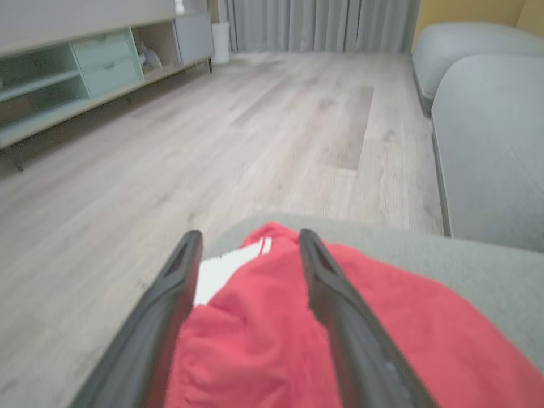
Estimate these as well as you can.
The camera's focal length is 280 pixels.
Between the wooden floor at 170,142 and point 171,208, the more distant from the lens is the wooden floor at 170,142.
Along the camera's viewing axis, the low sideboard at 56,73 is 1.4 m out.
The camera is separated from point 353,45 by 3.1 m.
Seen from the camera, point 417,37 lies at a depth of 2.3 m.
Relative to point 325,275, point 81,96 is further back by 1.4 m.
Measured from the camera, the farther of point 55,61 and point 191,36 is point 191,36.
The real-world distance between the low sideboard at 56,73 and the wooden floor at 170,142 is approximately 0.7 m.
